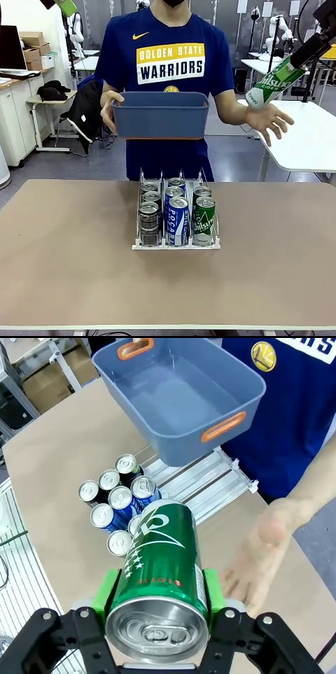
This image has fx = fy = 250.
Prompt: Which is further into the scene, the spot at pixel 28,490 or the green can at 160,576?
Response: the spot at pixel 28,490

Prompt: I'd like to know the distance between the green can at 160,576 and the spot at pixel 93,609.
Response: 3.4 centimetres

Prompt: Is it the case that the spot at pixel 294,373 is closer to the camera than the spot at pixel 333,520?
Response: yep

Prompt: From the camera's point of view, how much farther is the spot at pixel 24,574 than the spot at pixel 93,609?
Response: 66.6 centimetres

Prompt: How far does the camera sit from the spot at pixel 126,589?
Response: 10.6 centimetres

